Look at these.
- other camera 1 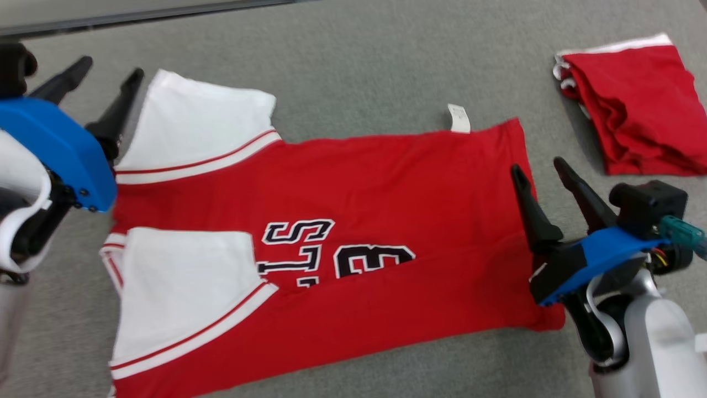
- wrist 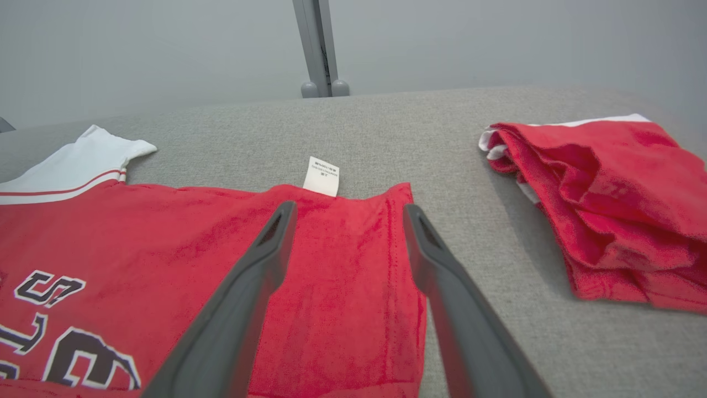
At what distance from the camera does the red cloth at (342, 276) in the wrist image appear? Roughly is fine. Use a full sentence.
The red cloth at (342, 276) in the wrist image sits 16 centimetres from the camera.
